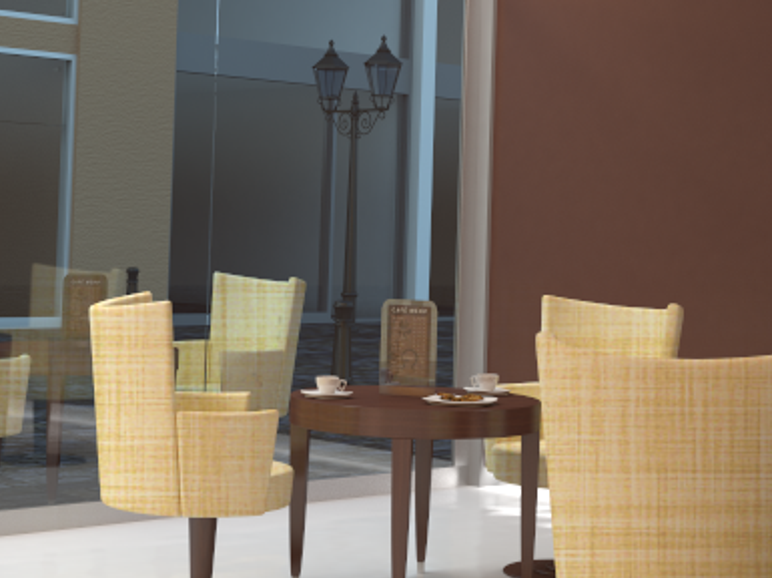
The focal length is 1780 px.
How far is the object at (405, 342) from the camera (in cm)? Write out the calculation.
Edge pixels: (410, 300), (407, 386)
Actual span ≈ 30.1 cm
Span in pixels = √((410 - 407)² + (386 - 300)²) = 86 px
Depth = focal length × actual span / span in pixels = 1780 × 30.1 / 86 = 623.0 cm
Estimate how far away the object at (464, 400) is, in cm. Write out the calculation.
Edge pixels: (423, 398), (497, 401)
Actual span ≈ 24.8 cm
Span in pixels = √((497 - 423)² + (401 - 398)²) = 74 px
Depth = focal length × actual span / span in pixels = 1780 × 24.8 / 74 = 596.5 cm
